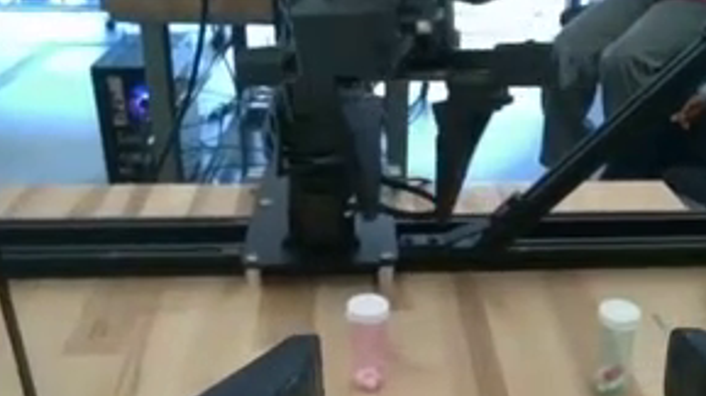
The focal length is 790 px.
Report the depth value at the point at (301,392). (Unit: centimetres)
The point at (301,392) sits about 9.0 centimetres away.

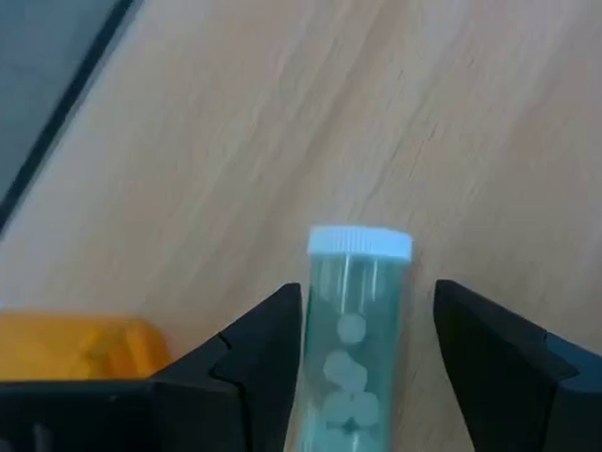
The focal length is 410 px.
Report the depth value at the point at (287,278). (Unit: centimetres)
The point at (287,278) sits about 12.6 centimetres away.

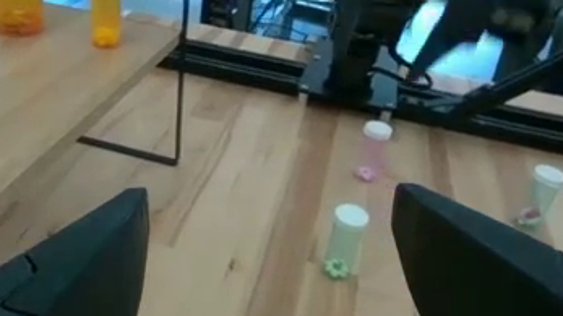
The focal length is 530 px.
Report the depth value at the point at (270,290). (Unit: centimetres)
The point at (270,290) sits about 42.8 centimetres away.

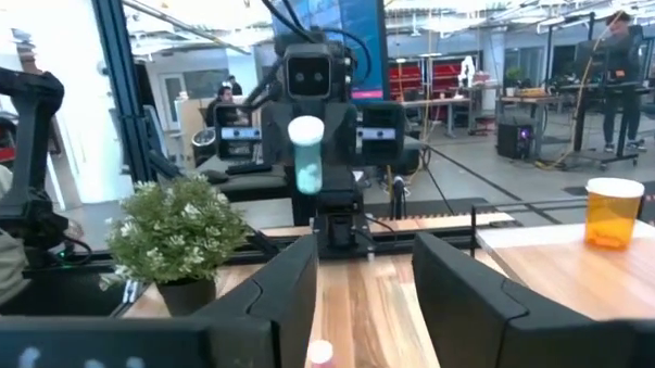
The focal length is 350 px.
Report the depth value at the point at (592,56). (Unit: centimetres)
The point at (592,56) sits about 404.0 centimetres away.

